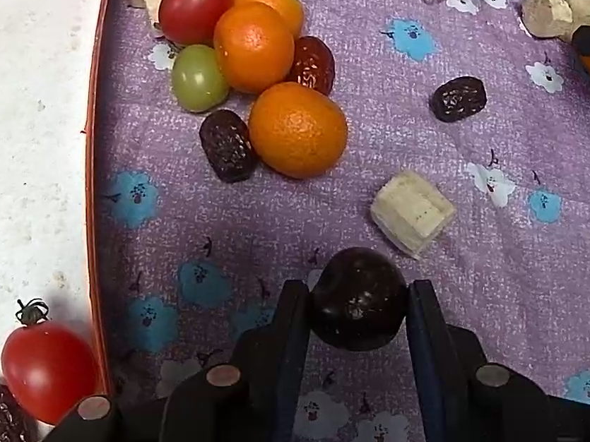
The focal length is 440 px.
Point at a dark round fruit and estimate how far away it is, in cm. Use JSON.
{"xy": [357, 312], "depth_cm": 10.7}
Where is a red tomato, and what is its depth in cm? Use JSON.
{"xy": [49, 371], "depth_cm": 9.2}
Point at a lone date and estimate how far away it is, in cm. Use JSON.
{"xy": [458, 98], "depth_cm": 19.1}
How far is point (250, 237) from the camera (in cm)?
15.5
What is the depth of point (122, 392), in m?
0.119
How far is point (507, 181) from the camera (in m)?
0.193
